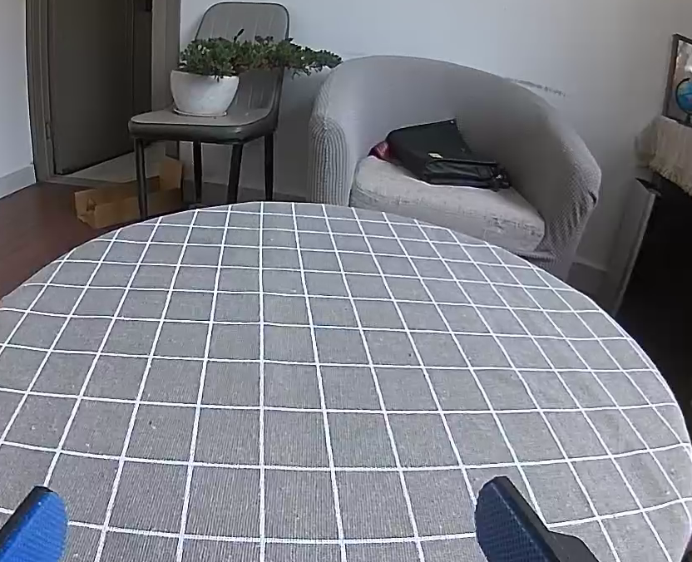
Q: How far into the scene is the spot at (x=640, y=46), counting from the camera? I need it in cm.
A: Estimated at 138 centimeters.
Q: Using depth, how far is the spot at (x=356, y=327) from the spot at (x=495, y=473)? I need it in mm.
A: About 139 millimeters, straight-line.
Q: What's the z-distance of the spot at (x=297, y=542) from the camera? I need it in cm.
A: Depth: 18 centimeters.
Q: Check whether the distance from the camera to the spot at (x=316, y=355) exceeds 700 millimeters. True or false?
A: False.
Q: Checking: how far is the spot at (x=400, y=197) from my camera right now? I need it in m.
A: Somewhere near 1.18 meters.
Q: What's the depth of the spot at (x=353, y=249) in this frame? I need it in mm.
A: Roughly 453 millimeters from the viewpoint.
